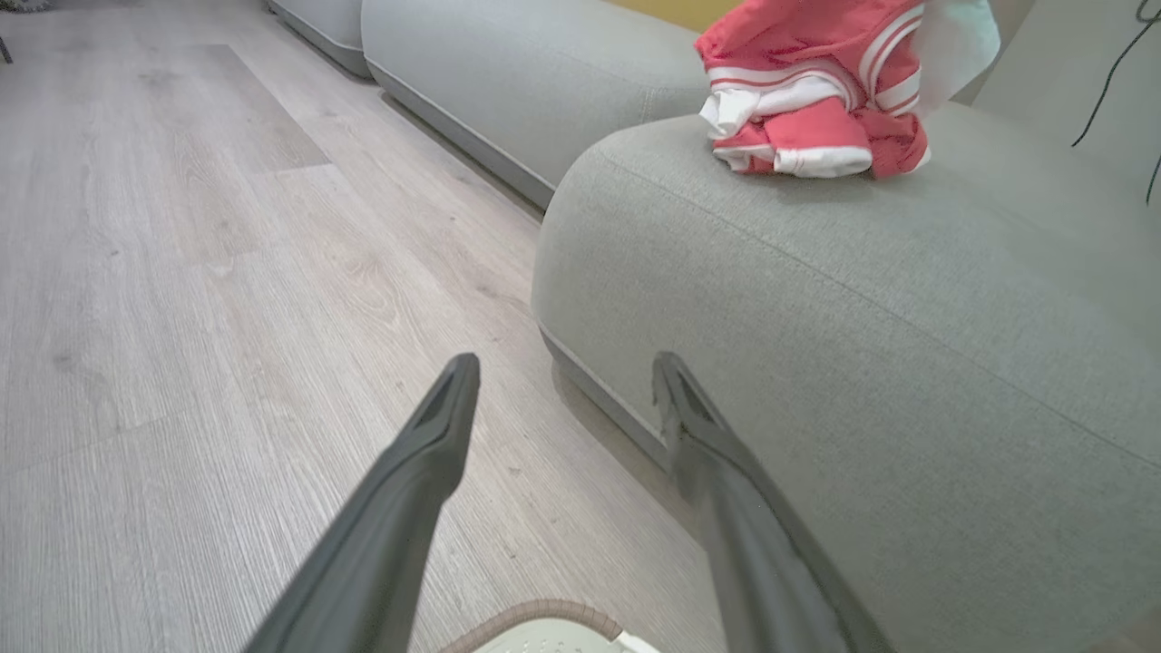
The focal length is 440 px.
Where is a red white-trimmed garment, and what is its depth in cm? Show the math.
Location: (812, 62)
Endpoints: (711, 88), (920, 88)
Size in pixels = 920 - 711 = 209 px
Real size ~ 16.5 cm
Depth = focal length * real size / size in pixels = 440 * 16.5 / 209 = 34.7 cm
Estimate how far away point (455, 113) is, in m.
1.080
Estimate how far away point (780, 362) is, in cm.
33.7
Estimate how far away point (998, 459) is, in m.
0.264
